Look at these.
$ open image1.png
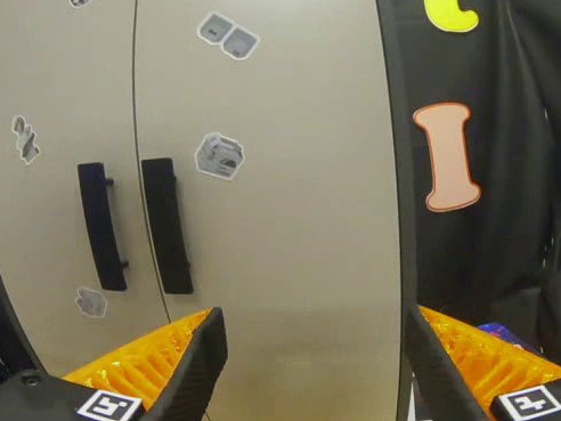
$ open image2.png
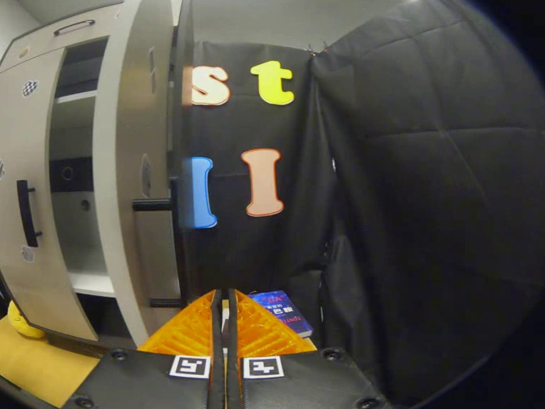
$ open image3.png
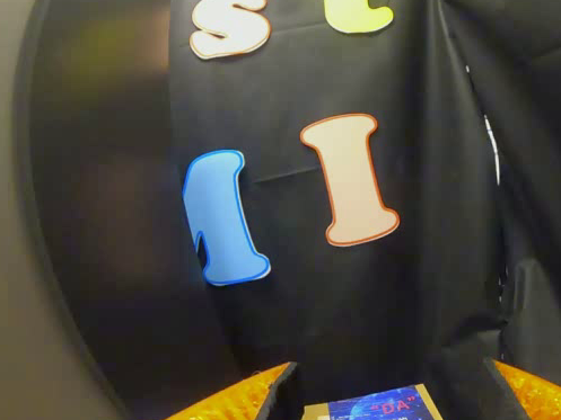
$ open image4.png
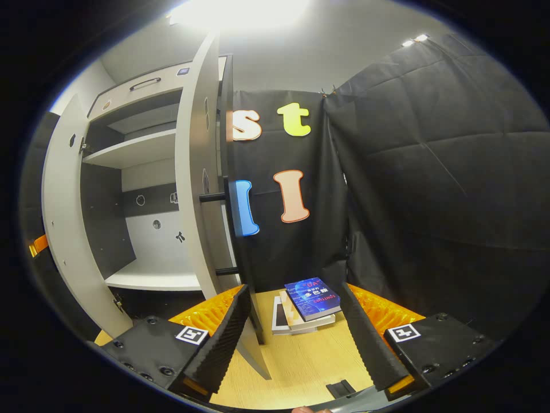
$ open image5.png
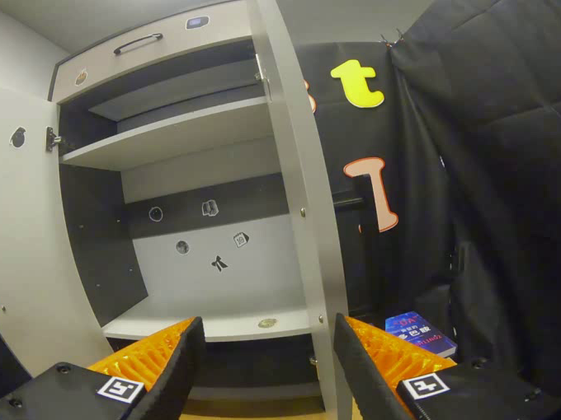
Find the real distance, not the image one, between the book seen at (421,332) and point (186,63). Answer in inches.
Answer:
35.5 in
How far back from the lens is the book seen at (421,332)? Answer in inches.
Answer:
22.5 in
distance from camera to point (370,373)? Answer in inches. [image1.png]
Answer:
14.3 in
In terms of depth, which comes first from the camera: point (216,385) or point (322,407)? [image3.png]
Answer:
point (216,385)
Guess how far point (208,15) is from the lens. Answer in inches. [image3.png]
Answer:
28.0 in
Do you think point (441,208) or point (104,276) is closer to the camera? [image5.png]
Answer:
point (104,276)
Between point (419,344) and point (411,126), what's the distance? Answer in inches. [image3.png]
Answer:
22.3 in
